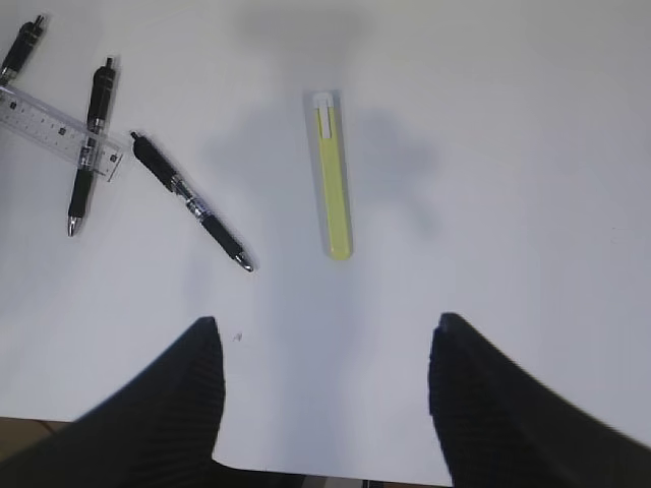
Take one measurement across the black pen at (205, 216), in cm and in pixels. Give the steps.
True size ≈ 13.8 cm
Endpoints: (133, 139), (251, 265)
Size in pixels = √((251 − 133)² + (265 − 139)²) = 173 px
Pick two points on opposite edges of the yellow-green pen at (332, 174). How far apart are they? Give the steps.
True size ≈ 12.7 cm
Endpoints: (324, 93), (341, 259)
Size in pixels = √((341 − 324)² + (259 − 93)²) = 167 px
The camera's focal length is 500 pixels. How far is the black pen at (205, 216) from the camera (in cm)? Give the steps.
Distance from the camera = focal length × true size / size in pixels = 500 × 13.8 / 173 = 39.9 cm
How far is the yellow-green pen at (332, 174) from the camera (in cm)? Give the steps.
Distance from the camera = focal length × true size / size in pixels = 500 × 12.7 / 167 = 38.0 cm
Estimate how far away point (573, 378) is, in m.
0.353
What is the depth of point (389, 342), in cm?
37.1
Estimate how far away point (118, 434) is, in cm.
7.2
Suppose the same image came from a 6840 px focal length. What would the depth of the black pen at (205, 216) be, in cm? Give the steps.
Distance from the camera = focal length × true size / size in pixels = 6840 × 13.8 / 173 = 545.6 cm
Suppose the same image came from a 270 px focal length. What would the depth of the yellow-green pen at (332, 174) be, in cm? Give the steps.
Distance from the camera = focal length × true size / size in pixels = 270 × 12.7 / 167 = 20.5 cm
